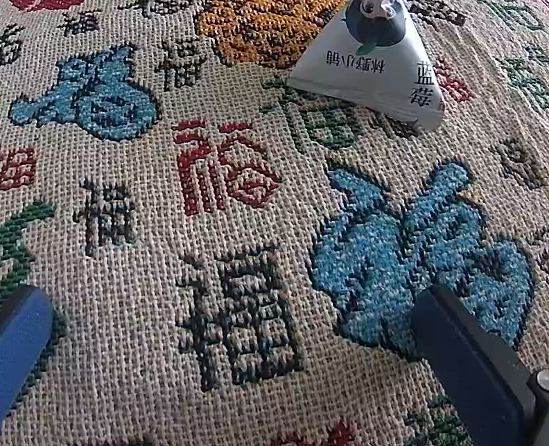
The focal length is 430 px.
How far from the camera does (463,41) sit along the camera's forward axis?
0.180m

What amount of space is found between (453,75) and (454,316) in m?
0.120

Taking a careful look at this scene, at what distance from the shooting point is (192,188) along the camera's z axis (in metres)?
0.132

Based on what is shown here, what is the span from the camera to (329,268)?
0.404 feet

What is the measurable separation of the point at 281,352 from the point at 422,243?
0.055 meters

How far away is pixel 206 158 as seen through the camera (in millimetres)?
137

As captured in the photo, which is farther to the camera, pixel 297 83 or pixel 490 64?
pixel 490 64

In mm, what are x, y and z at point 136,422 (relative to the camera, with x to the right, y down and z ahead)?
(-33, 52, 97)

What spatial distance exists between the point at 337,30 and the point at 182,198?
0.251ft

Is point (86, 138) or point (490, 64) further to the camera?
point (490, 64)

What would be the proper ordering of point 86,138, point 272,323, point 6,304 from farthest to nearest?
point 86,138, point 272,323, point 6,304

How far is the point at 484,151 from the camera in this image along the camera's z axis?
150 millimetres

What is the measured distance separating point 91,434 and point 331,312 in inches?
2.84

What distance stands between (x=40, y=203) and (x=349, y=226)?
0.324 feet

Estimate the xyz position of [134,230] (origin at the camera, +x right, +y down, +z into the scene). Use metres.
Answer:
(-0.042, 0.003, 0.122)

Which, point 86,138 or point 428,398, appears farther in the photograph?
point 86,138

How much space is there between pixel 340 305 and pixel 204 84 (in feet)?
0.311

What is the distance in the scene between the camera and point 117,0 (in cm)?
17.8

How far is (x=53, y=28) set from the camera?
0.163m

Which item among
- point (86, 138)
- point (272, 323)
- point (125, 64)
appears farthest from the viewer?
point (125, 64)

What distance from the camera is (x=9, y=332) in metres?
0.083

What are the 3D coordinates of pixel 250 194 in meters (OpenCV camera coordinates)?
(-0.007, -0.009, 0.133)

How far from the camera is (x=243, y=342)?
0.111m
